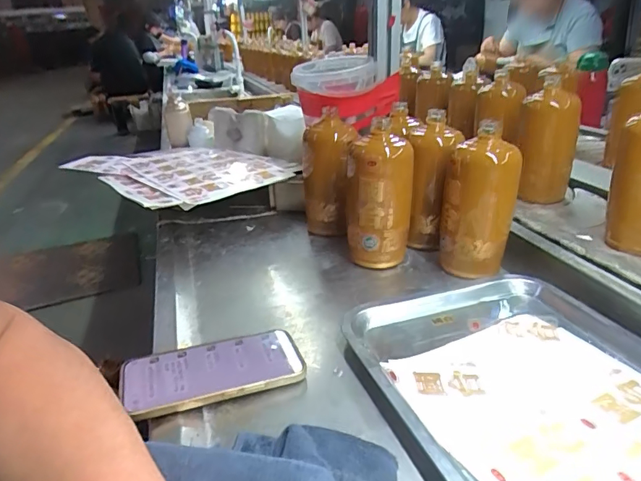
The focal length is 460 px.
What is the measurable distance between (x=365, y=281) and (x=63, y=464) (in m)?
0.405

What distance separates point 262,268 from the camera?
0.635m

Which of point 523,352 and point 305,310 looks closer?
point 523,352

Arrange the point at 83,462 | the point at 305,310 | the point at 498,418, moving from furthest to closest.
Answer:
1. the point at 305,310
2. the point at 498,418
3. the point at 83,462

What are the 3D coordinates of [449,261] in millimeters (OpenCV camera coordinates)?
(168, 28, 597)

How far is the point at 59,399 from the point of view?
27.4 cm

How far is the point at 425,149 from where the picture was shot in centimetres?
62.4

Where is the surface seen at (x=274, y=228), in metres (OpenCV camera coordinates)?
(-0.077, -0.020, 0.769)

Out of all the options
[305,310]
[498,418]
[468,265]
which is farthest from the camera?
[468,265]

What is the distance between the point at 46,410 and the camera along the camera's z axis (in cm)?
26.3

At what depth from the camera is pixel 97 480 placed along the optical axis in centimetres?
23.6

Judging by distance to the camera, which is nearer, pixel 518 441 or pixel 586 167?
pixel 518 441

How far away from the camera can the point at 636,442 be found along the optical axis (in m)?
0.352

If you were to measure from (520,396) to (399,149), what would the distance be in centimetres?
30.8

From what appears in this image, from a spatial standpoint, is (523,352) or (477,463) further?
(523,352)

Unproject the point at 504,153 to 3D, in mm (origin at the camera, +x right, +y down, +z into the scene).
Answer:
(220, -104, 550)

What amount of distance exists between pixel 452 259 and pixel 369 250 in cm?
10.7

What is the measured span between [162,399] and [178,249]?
32.9 cm

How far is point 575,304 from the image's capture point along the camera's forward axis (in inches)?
20.17

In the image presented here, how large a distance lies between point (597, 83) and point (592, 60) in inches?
2.60

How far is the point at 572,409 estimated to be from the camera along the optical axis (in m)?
0.382

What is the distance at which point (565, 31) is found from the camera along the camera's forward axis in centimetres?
230.3

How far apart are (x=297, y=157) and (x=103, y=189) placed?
2035mm
